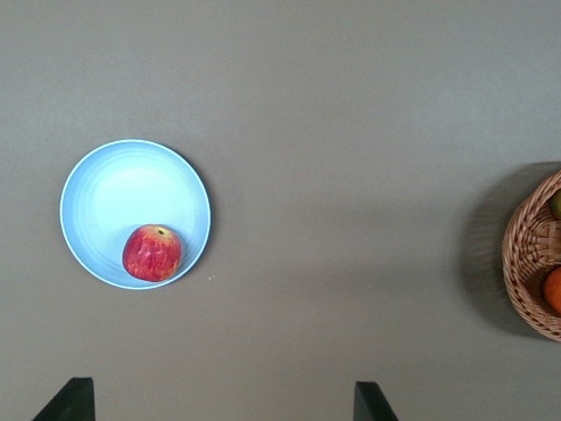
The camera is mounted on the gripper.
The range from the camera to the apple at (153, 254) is 0.535 m.
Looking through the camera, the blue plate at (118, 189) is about 0.581 m away.
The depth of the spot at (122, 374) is 0.616 m.
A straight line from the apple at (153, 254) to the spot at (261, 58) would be 0.286 m long.
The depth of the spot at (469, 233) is 0.624 m.
